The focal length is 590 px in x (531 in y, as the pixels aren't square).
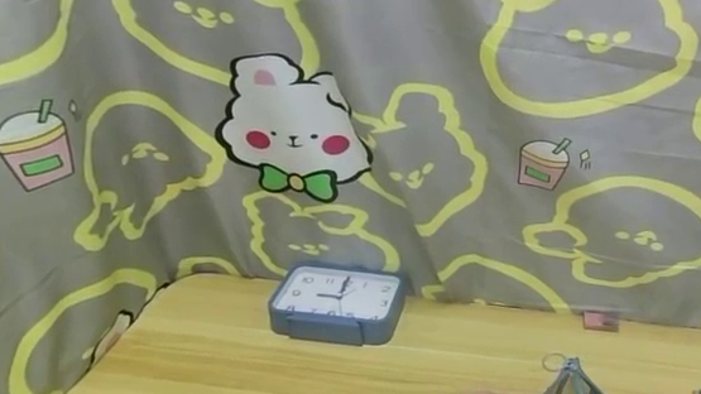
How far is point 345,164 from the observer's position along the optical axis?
2.248 feet

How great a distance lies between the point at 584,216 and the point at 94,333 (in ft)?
1.777

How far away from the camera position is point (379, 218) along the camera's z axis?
74.3 cm

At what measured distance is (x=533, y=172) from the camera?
61.6cm

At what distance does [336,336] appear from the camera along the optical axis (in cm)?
70.5

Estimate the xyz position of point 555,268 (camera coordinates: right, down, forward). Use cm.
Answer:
(24.5, 9.7, 68.1)

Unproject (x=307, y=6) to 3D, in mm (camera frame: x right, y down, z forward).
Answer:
(-36, -194, 568)

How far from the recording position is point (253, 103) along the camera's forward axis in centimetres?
67.5

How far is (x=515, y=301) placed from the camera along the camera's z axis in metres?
0.738

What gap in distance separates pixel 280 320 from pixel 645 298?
438mm

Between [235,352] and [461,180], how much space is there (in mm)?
333

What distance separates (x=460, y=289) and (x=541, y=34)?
0.376 m

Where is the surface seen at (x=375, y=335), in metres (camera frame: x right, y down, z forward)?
(0.030, 0.179, 0.701)

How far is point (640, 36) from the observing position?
50.4cm

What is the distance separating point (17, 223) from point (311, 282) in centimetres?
30.3

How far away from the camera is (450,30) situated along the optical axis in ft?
1.836

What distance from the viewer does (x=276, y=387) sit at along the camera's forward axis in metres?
0.665
